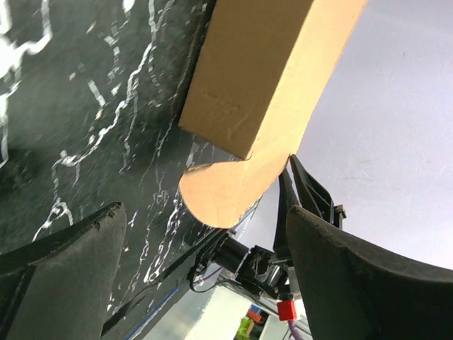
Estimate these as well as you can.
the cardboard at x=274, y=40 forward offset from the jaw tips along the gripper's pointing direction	10.1 centimeters
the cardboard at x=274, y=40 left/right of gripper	right
